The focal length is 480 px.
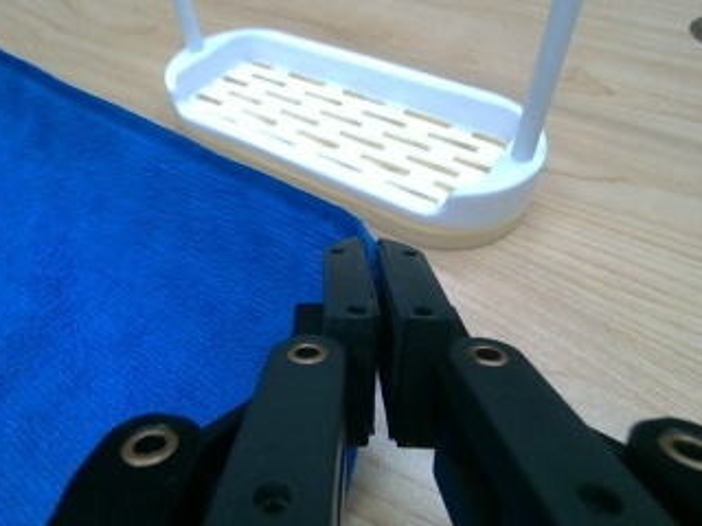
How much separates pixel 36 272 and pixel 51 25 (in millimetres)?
223

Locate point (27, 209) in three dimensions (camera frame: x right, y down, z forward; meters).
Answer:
(-0.130, -0.022, 0.185)

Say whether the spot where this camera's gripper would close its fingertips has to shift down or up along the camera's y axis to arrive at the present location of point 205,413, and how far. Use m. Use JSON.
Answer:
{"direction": "down", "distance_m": 0.033}

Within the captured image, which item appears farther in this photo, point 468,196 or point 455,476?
point 468,196

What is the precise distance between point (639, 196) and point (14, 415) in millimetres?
224

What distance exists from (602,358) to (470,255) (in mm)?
52

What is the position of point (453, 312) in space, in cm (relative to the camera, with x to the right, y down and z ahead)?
(1.7, 0.8, 7.9)

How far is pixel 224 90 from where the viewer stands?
0.218m

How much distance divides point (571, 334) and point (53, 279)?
0.577 feet

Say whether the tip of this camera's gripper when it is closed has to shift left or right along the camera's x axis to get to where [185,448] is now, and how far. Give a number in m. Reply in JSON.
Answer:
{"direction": "left", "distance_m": 0.024}

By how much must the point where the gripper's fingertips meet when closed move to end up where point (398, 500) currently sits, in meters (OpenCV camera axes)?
(0.008, 0.055, 0.010)

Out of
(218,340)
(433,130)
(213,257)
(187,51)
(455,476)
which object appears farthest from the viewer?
(187,51)

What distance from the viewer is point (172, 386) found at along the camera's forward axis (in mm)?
133

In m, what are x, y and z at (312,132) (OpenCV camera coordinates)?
(-0.016, -0.054, 0.197)

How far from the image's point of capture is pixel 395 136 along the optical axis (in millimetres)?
195

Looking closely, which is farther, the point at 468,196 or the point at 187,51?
the point at 187,51

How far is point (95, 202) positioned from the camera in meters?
0.184

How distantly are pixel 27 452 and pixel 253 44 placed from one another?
19.5cm

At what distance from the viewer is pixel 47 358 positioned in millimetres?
142

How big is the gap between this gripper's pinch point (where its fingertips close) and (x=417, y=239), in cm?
6.5

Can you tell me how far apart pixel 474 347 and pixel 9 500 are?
0.109 meters

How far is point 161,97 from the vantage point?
24.3 cm

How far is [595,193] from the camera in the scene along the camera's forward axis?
190mm

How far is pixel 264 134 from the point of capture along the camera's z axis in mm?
197

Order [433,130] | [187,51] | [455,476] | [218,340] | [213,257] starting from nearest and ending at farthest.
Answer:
[455,476] → [218,340] → [213,257] → [433,130] → [187,51]

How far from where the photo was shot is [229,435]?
2.53 inches

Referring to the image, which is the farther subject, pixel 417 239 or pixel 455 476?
pixel 417 239
